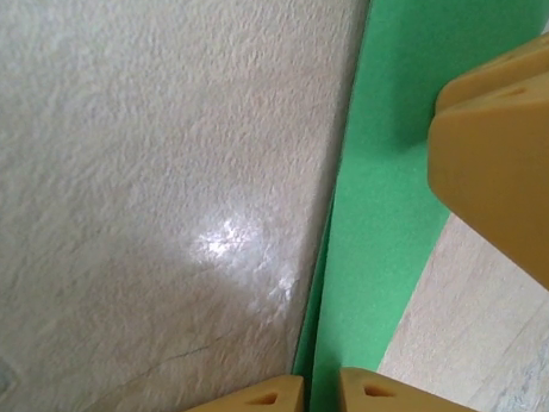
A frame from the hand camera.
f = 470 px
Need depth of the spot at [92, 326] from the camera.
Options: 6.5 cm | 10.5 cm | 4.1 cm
6.5 cm
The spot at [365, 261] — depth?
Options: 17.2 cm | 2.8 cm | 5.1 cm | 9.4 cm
9.4 cm
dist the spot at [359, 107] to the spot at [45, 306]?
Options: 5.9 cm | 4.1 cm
5.9 cm
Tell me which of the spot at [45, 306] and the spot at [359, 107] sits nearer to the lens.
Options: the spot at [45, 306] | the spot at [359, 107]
the spot at [45, 306]
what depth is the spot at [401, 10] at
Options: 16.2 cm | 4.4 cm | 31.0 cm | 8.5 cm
8.5 cm
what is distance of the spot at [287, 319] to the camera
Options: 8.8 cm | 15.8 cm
8.8 cm
